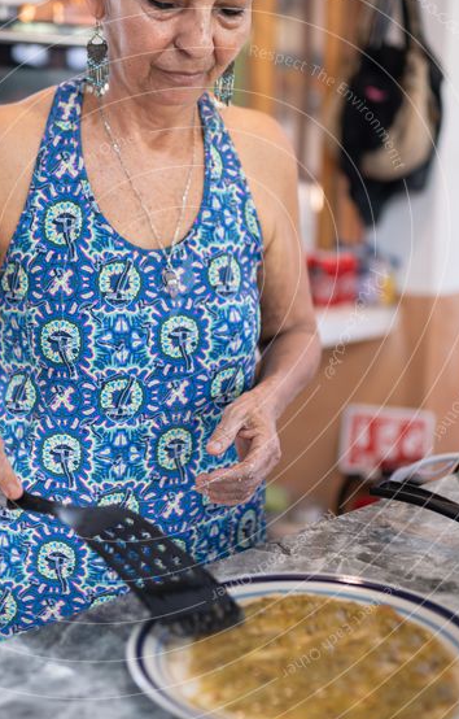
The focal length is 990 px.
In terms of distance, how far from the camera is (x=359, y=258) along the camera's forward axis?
5.96 feet

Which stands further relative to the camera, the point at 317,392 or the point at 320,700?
the point at 317,392

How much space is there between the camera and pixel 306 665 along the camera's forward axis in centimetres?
49

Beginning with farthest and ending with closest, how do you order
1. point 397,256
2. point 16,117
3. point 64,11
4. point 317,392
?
point 397,256, point 317,392, point 64,11, point 16,117

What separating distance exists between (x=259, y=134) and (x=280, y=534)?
478mm

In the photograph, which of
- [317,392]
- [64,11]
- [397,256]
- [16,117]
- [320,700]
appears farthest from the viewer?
[397,256]

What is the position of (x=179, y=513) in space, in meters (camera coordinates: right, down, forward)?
(-0.04, 0.12, 0.77)

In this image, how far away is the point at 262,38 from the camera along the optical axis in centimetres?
125

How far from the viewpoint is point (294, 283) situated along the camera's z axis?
86 cm

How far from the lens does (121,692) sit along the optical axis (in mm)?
447

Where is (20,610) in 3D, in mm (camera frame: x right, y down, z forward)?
(-151, 181, 715)

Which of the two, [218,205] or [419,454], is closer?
[218,205]

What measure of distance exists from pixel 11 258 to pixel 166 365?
0.14 metres

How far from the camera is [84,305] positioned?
0.72 metres

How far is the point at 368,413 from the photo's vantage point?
5.04 ft

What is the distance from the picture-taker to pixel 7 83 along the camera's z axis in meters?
1.17

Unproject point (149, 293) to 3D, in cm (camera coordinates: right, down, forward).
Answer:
(-6, -5, 73)

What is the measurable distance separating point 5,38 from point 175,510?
63 centimetres

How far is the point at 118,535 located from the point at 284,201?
35 cm

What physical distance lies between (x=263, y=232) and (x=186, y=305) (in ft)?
0.35

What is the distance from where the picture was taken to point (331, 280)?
166cm

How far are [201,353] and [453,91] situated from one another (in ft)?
4.04

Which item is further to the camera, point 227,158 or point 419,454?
point 419,454
